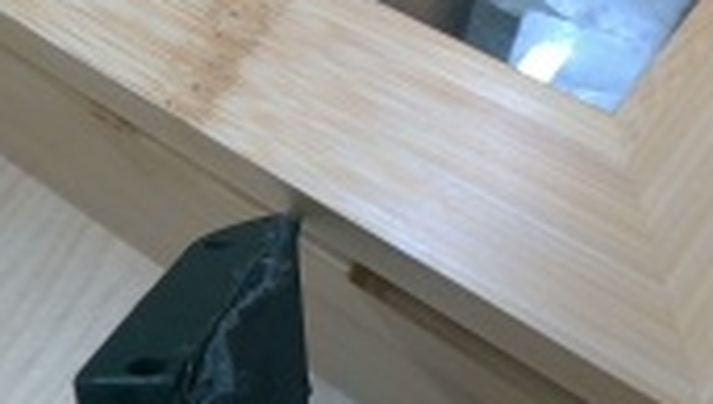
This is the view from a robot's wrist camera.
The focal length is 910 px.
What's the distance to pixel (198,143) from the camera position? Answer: 110 millimetres.
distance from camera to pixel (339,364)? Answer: 162 millimetres.
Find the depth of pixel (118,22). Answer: 116 millimetres.
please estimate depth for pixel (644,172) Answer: 89 millimetres.
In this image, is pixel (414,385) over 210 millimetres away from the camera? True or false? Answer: False.
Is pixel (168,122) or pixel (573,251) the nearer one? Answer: Pixel (573,251).
